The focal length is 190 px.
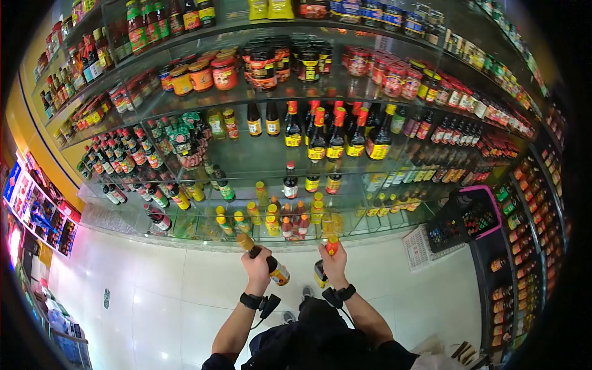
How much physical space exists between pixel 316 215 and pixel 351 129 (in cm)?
61.0

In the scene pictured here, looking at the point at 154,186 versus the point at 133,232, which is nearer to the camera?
the point at 154,186

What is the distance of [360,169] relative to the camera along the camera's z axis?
874 mm

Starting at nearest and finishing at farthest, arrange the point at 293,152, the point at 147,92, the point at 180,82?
the point at 180,82, the point at 147,92, the point at 293,152

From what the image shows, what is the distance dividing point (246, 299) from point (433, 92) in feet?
2.573

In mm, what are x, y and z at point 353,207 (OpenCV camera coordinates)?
(464, 244, 1255)

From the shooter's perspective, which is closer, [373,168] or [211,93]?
[211,93]

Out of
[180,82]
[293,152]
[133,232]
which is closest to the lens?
[180,82]

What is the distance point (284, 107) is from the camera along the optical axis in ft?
2.507

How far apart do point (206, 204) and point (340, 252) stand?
756 mm

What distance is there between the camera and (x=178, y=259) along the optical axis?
51.51 inches

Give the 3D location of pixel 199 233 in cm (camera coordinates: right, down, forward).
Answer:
(-66.9, 46.7, 129.0)

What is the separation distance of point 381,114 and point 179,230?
159.5cm

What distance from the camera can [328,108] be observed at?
2.429ft

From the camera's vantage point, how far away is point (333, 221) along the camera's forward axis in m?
1.363

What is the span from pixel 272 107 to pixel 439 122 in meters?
0.844

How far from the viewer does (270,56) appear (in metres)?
0.410

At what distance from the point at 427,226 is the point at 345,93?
1.317 meters

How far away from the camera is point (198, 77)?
448 millimetres

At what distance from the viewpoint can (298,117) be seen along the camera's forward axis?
0.784 metres

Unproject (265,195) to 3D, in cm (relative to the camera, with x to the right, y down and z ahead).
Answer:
(-14.1, 14.4, 121.5)

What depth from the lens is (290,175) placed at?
86.9 centimetres
